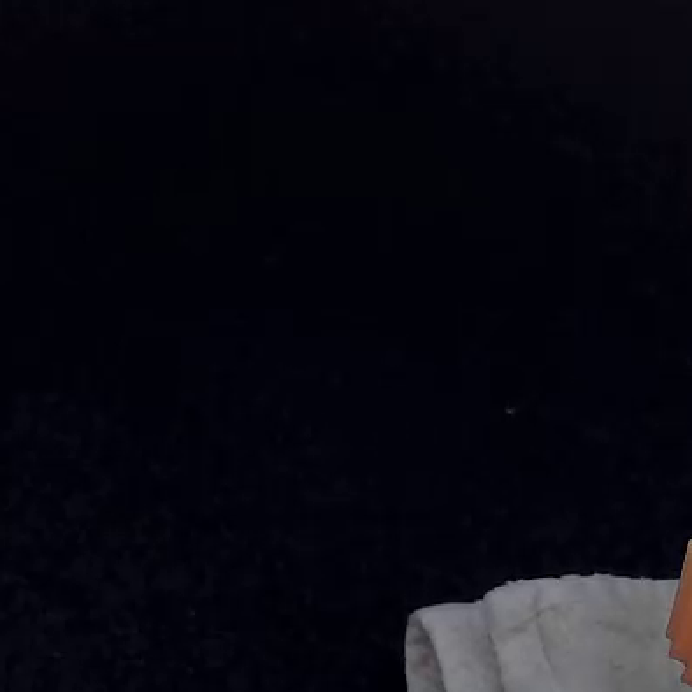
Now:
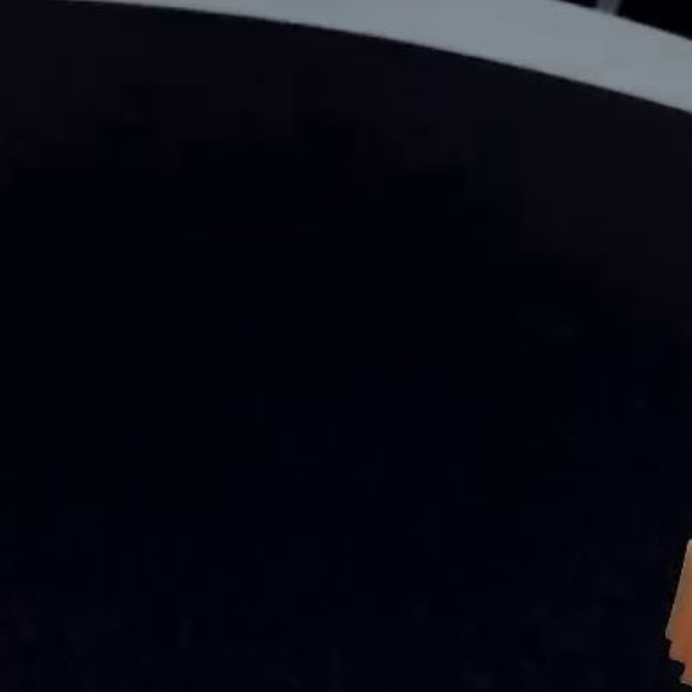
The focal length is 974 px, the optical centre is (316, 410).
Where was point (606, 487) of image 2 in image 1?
[630, 242]
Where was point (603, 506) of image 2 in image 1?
[628, 260]
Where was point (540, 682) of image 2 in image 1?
[572, 432]
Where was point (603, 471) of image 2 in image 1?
[625, 227]
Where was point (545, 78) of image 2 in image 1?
out of view
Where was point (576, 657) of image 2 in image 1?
[611, 408]
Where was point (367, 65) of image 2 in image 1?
out of view
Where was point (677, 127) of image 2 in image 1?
out of view
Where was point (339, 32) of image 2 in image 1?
out of view
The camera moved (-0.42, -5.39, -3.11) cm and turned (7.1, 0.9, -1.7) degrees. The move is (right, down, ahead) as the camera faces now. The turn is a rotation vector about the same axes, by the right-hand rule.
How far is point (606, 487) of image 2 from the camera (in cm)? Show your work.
In image 1: (630, 242)
Lens distortion: too large to triangulate
Estimated depth ≈ 42.7 cm
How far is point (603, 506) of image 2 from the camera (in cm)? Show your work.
In image 1: (628, 260)
Lens distortion: too large to triangulate
Estimated depth ≈ 41.9 cm
